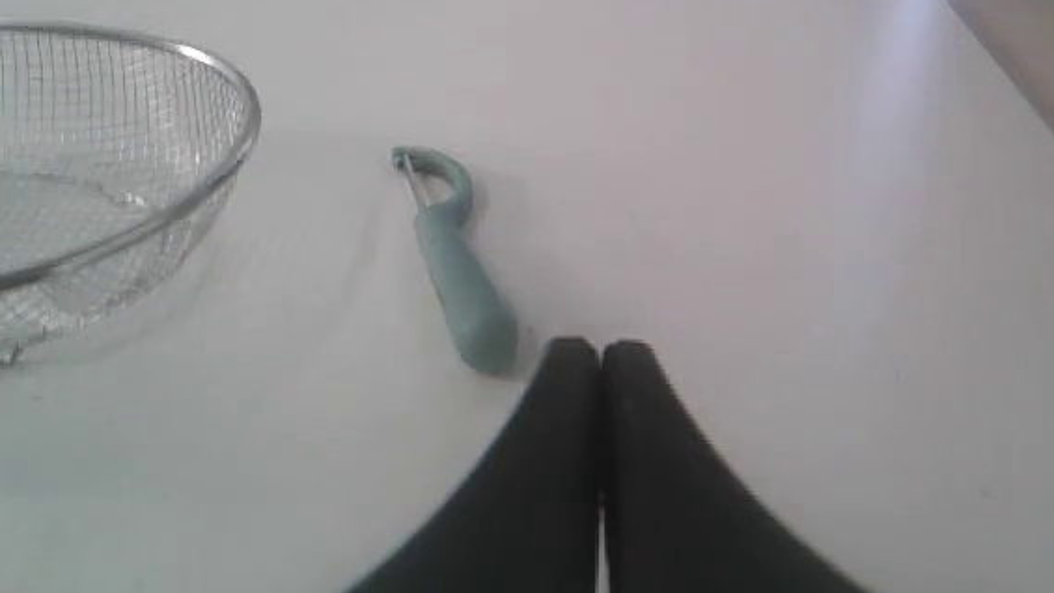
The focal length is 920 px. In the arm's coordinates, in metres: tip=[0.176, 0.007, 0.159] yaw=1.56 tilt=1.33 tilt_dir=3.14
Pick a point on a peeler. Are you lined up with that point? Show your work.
Peeler: at (450, 258)
Where the gripper would land if it went straight down: below the image
Gap right in the image ≈ -0.056 m
Gap up in the image ≈ 0.215 m
Image right, in the arm's axes = (cos(yaw), sin(yaw)) = (cos(1.56), sin(1.56)) = (0.011, 1.000)
Image up, in the arm's axes = (-sin(yaw), cos(yaw)) = (-1.000, 0.011)
Move = gap right · image right + gap up · image up = -0.056 · (0.011, 1.000) + 0.215 · (-1.000, 0.011) = (-0.216, -0.054) m
Goal = tip + move = (0.176, 0.007) + (-0.216, -0.054) = (-0.040, -0.047) m
Distance to move = √((-0.216)² + (-0.054)²) = 0.223 m
Lined up (within 0.02 m)? 0.223 ≥ 0.02, so no
